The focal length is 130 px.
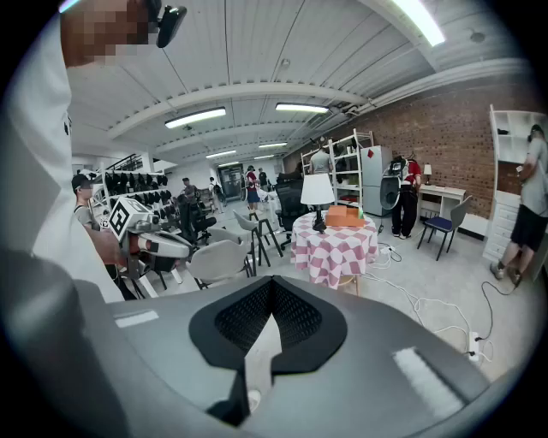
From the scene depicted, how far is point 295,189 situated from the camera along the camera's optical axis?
2.05 metres

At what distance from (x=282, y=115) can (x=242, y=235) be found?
12.052 ft

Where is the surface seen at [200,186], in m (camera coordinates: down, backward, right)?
(-1.143, -4.821, -3.030)

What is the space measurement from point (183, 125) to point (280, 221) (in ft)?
10.94

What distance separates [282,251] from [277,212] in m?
0.60

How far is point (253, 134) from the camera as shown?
4.37 metres

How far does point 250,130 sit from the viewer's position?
11.792 ft

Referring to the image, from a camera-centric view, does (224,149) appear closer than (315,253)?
No

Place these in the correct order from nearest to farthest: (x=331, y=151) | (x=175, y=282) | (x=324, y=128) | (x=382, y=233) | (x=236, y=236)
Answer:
1. (x=236, y=236)
2. (x=175, y=282)
3. (x=382, y=233)
4. (x=331, y=151)
5. (x=324, y=128)

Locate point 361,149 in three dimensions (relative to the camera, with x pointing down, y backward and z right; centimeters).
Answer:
(-146.4, -238.9, 193.9)

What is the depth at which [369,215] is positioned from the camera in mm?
2626

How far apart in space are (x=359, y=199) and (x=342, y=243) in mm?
3054

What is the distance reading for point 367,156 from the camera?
90.95 inches

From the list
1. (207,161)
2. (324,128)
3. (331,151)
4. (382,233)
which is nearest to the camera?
(382,233)

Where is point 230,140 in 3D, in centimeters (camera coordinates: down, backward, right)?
(-285.5, -444.4, -169.4)

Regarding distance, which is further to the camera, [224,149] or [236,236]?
[224,149]

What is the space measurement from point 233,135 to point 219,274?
4.63 meters

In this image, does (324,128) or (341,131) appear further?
(324,128)

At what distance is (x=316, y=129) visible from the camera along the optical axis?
3821 mm

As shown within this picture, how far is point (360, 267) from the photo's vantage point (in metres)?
0.65

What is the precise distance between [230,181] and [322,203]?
16.398 feet

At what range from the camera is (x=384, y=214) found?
2.38m

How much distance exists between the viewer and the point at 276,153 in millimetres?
5313
